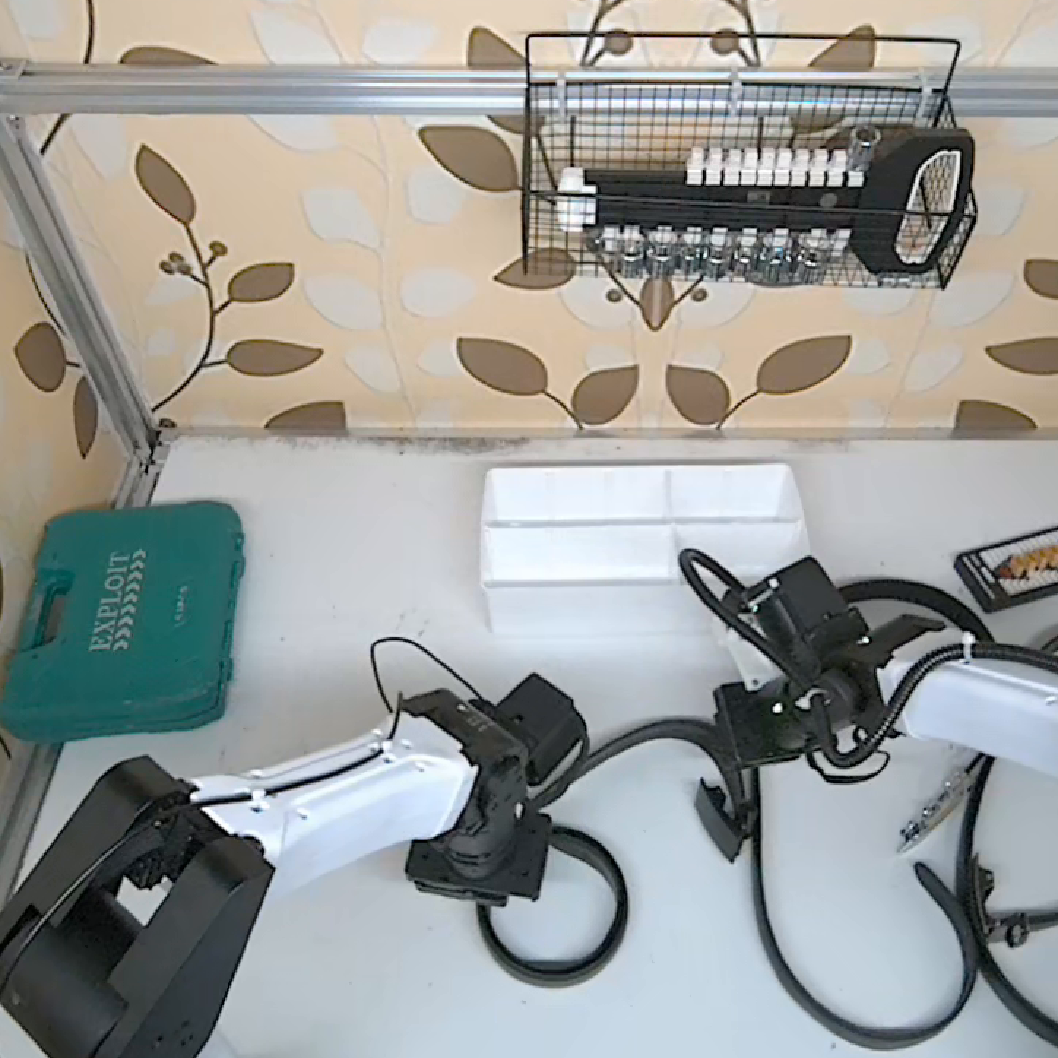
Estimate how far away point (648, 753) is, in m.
0.977
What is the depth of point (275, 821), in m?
0.502
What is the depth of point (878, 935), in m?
0.876
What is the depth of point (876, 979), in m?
0.849
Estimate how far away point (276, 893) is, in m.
0.509
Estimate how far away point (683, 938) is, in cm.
86.8
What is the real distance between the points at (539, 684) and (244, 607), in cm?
46.0
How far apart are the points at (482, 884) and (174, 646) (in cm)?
40.6
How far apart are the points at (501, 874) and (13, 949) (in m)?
0.382
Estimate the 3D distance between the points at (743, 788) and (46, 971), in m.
0.593
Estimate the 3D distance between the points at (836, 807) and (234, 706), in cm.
56.6
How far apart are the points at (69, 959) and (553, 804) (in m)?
0.496
